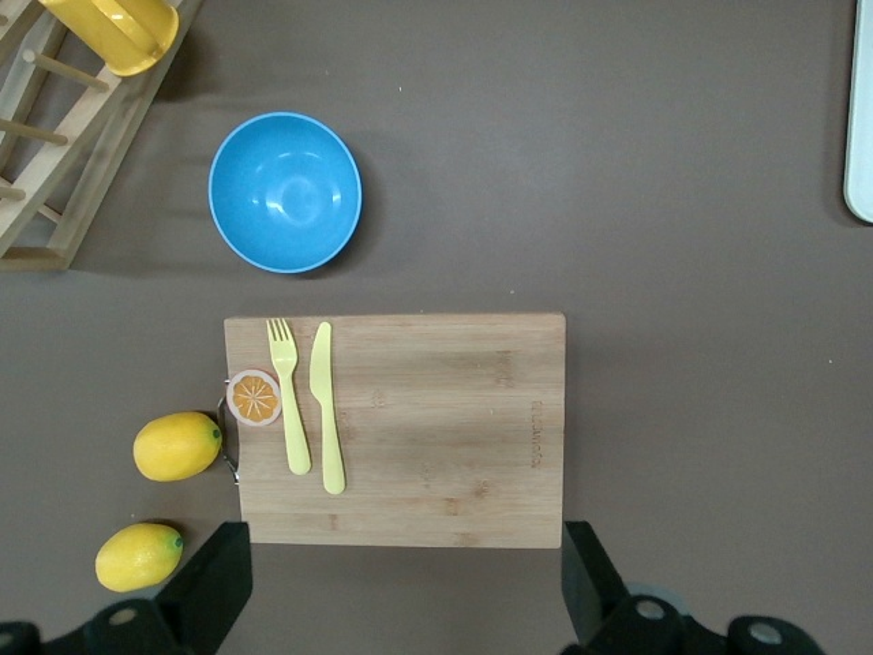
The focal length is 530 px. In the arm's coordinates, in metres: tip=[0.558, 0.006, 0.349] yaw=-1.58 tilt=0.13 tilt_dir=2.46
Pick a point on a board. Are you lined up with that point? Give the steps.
Board: at (437, 430)
Spot straight below the gripper: (459, 330)
Error right in the image ≈ -0.023 m
Error up in the image ≈ -0.099 m
Image right, in the arm's axes = (cos(yaw), sin(yaw)) = (cos(-1.58), sin(-1.58)) = (-0.009, -1.000)
Image up, in the arm's axes = (-sin(yaw), cos(yaw)) = (1.000, -0.009)
Move = error right × image right + error up × image up = -0.023 × (-0.009, -1.000) + (-0.099) × (1.000, -0.009) = (-0.099, 0.024) m
New position = tip + move = (0.558, 0.006) + (-0.099, 0.024) = (0.459, 0.030) m
Distance to move = √((-0.099)² + 0.024²) = 0.102 m
Lined up (within 0.02 m)? 0.102 ≥ 0.02, so no
